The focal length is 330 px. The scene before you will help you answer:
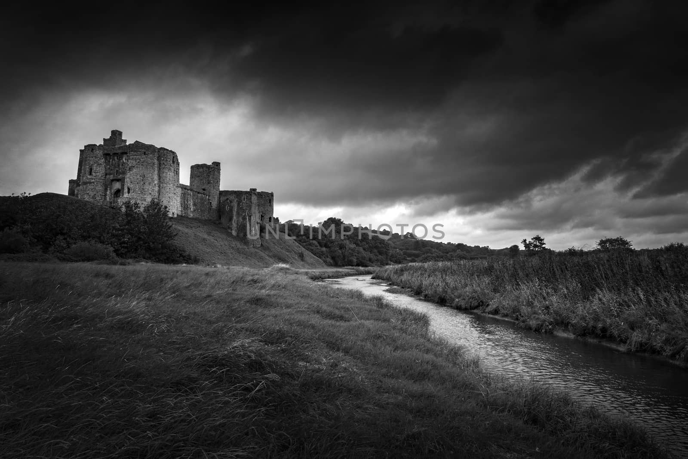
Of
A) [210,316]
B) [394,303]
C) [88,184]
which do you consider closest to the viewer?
[210,316]

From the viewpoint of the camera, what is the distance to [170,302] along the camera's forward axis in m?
8.47

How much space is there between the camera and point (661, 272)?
43.6 feet

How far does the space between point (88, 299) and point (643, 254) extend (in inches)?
790

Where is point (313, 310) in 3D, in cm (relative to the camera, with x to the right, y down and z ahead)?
(-110, 296, 1200)

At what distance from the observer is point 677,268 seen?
41.8 ft

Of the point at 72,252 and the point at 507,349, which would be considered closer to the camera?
the point at 507,349

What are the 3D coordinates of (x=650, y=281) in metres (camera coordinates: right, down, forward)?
(12.15, 2.08, 13.04)

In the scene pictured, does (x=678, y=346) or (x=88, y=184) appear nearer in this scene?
(x=678, y=346)

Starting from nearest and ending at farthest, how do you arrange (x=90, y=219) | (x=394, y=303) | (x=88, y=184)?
1. (x=394, y=303)
2. (x=90, y=219)
3. (x=88, y=184)

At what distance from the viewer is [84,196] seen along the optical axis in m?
41.5

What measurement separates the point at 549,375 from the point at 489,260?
1740cm

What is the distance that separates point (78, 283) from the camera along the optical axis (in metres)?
8.09

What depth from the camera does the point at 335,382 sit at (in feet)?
17.0

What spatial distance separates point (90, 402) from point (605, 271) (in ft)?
61.8

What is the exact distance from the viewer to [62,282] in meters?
7.91

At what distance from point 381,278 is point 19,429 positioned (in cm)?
4572

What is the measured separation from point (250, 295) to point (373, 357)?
6121mm

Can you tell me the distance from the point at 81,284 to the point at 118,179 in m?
41.0

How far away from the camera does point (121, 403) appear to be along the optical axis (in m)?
3.35

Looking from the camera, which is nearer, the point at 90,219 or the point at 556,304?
the point at 556,304

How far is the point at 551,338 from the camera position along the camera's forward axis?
13.1m

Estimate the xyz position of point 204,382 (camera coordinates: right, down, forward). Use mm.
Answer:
(-1724, 1897, 4082)
